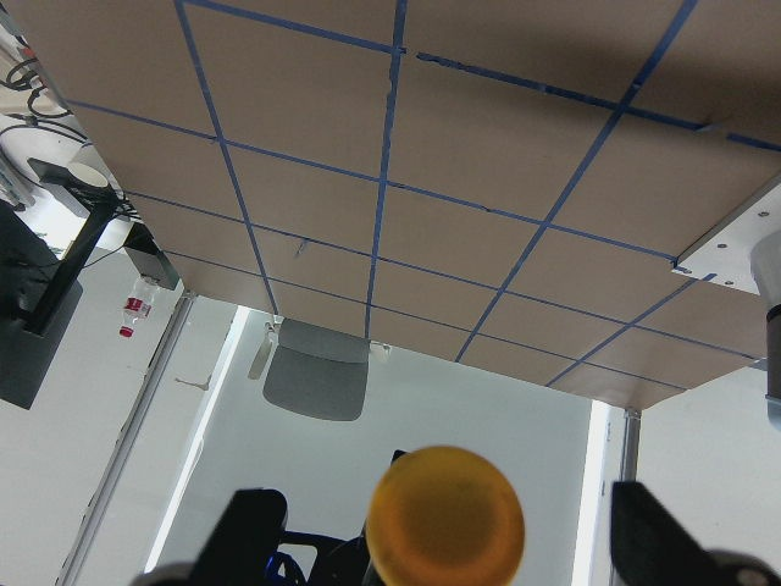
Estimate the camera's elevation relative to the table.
It's 456mm up.

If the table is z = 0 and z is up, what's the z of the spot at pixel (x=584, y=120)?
It's 0mm up.

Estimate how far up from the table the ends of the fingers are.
I'd estimate 442mm.

